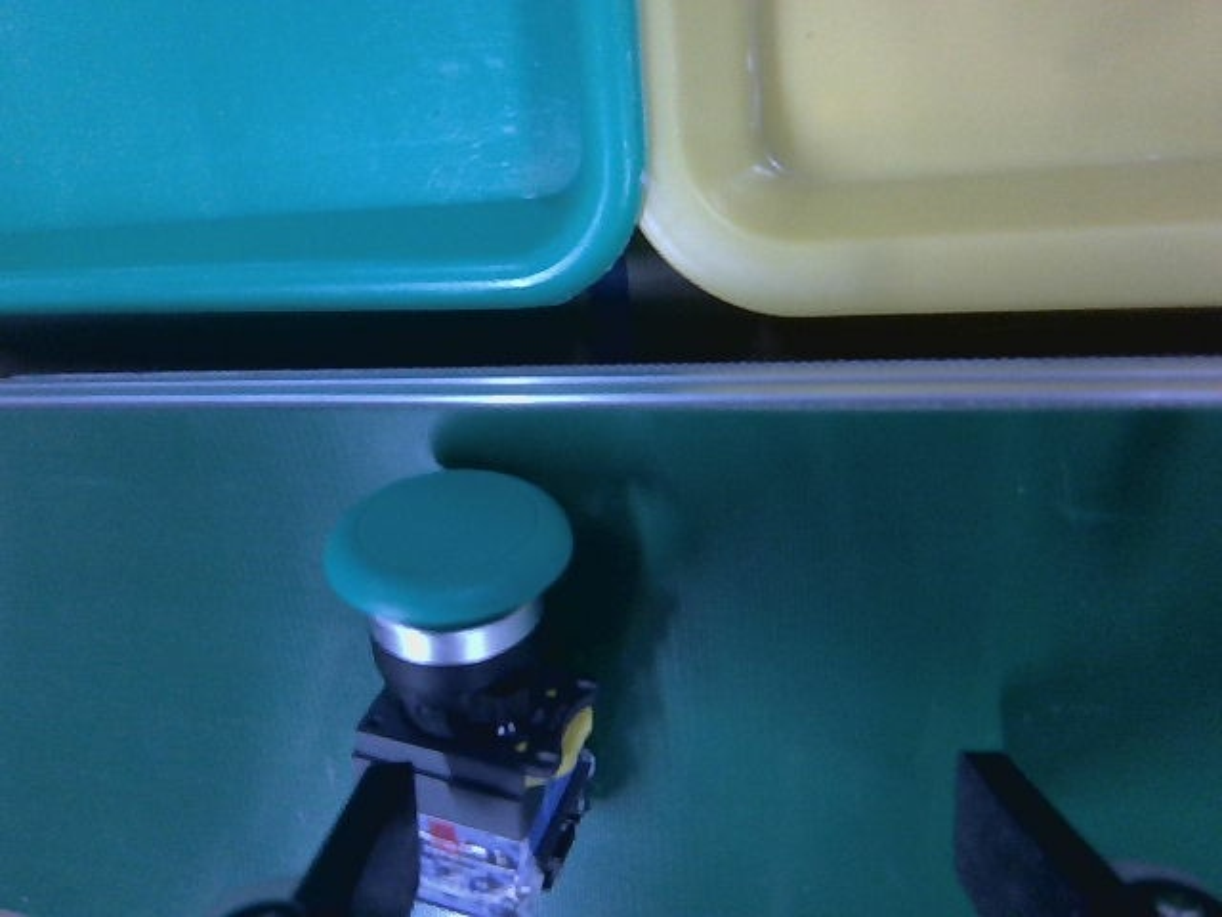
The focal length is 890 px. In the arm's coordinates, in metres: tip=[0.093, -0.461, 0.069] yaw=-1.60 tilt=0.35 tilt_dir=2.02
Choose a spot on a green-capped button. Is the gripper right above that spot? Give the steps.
Green-capped button: pixel (447, 549)
Going straight down, the gripper lands at: (690, 754)
Gap right in the picture ≈ -0.034 m
Gap up in the picture ≈ 0.047 m
Picture right, in the arm's axes = (cos(yaw), sin(yaw)) = (cos(-1.60), sin(-1.60)) = (-0.029, -1.000)
Picture up, in the arm's axes = (-sin(yaw), cos(yaw)) = (1.000, -0.029)
Move = gap right × picture right + gap up × picture up = -0.034 × (-0.029, -1.000) + 0.047 × (1.000, -0.029) = (0.048, 0.033) m
Goal = tip + move = (0.093, -0.461) + (0.048, 0.033) = (0.141, -0.428) m
Length of the move = √(0.048² + 0.033²) = 0.058 m
Lined up (within 0.02 m)? 0.058 ≥ 0.02, so no
